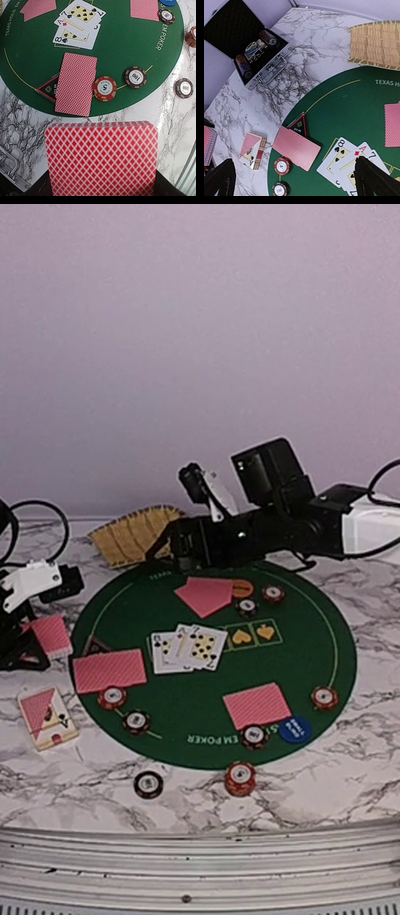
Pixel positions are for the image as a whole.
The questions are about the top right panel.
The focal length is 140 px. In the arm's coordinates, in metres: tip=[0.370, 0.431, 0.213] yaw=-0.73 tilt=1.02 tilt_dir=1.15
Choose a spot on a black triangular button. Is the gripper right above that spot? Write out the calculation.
Black triangular button: pixel (299, 124)
Going straight down, the gripper lands at: (339, 164)
Error right in the picture ~ -0.082 m
Error up in the picture ~ 0.098 m
Picture right, in the arm's axes = (cos(yaw), sin(yaw)) = (cos(-0.73), sin(-0.73)) = (0.745, -0.667)
Picture up, in the arm's axes = (-sin(yaw), cos(yaw)) = (0.667, 0.745)
Move = error right * picture right + error up * picture up = -0.082 * (0.745, -0.667) + 0.098 * (0.667, 0.745) = (0.004, 0.128) m
Target = tip + move = (0.370, 0.431) + (0.004, 0.128) = (0.374, 0.559) m
Length of the move = sqrt(0.004**2 + 0.128**2) = 0.128 m
Lined up (within 0.02 m)? 0.128 >= 0.02, so no
